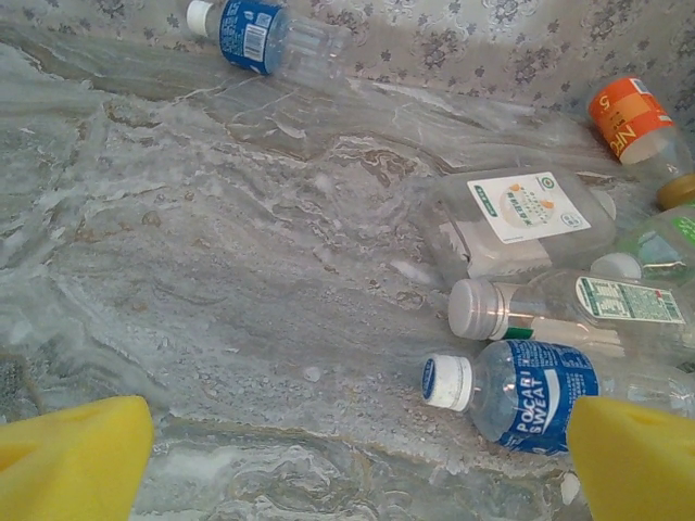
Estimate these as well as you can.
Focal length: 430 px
What left/right and up/down correction puts the white cap dead ahead of the jaws?
Answer: Left 0.156 meters; up 0.108 meters.
Gripper fingertips — closer to the blue-labelled Pocari Sweat bottle or the white label at pixel (510, 212)?
Answer: The blue-labelled Pocari Sweat bottle.
How far does the TCP still need to travel forward to reach the level of the white cap?
Answer: Around 0.402 meters.
How much more forward travel do the fingers need to be level with the green-printed label at pixel (586, 306)?
Answer: Around 0.167 meters.
Is the target, the green-printed label at pixel (586, 306), left or right of where the fingers are?
Answer: Right.
